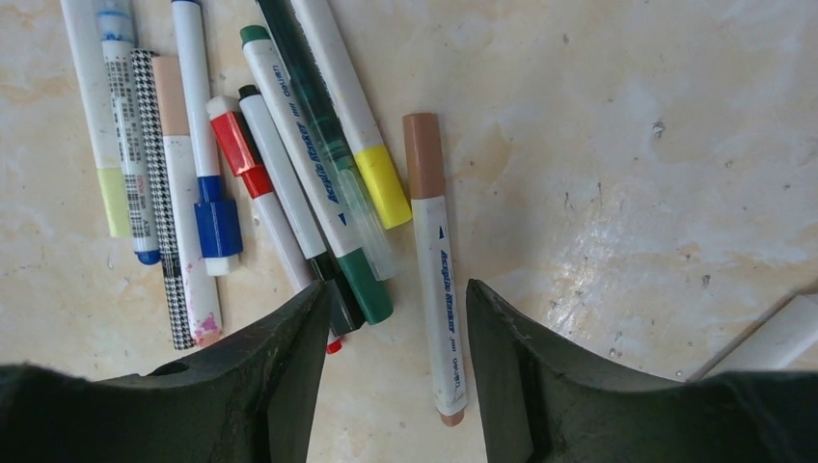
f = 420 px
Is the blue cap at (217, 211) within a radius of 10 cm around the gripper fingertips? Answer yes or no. Yes
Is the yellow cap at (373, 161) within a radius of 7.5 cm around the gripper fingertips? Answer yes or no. Yes
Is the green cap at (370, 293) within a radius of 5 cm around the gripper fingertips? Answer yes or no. Yes
